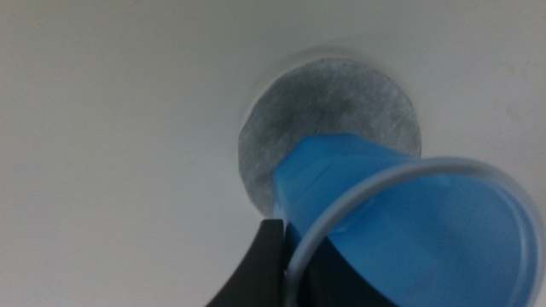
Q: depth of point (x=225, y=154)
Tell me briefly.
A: Maybe 184 millimeters.
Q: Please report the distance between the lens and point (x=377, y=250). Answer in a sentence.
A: It's 179 millimeters away.
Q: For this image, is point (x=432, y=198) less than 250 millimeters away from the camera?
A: Yes
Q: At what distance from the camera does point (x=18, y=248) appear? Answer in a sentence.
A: I'd estimate 192 millimeters.
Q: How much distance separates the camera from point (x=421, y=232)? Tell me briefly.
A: Close to 183 millimeters.
